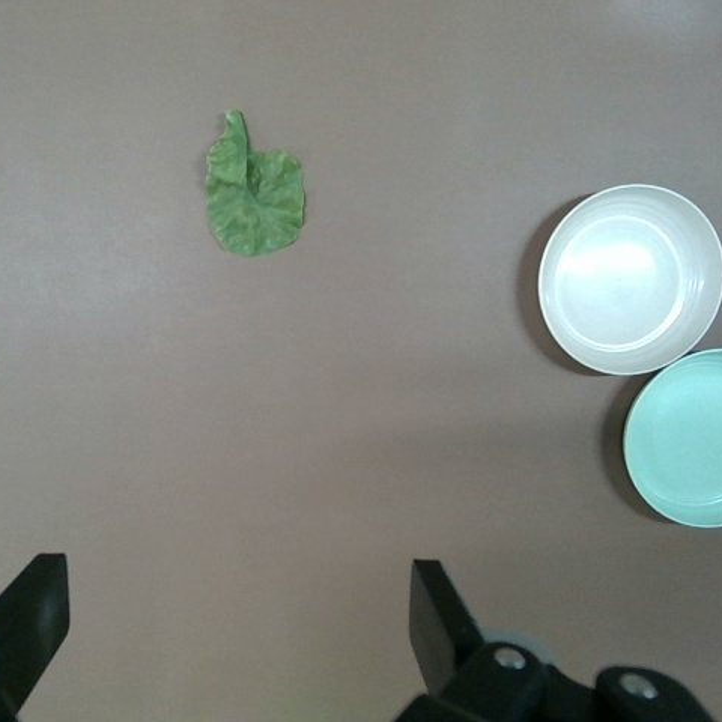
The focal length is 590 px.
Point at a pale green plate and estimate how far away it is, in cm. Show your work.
Location: (688, 436)
Edge pixels: (688, 355), (688, 524)
Size in the image = 524 - 355 = 169 px
Actual size: about 18.7 cm
Distance = focal length * actual size / size in the image = 590 * 18.7 / 169 = 65.3 cm
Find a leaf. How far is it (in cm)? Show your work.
Location: (253, 187)
Edge pixels: (206, 183), (301, 183)
Size in the image = 301 - 206 = 95 px
Actual size: about 9.9 cm
Distance = focal length * actual size / size in the image = 590 * 9.9 / 95 = 61.5 cm
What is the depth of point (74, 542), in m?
0.656
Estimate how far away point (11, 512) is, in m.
0.652
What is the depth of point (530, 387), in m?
0.640
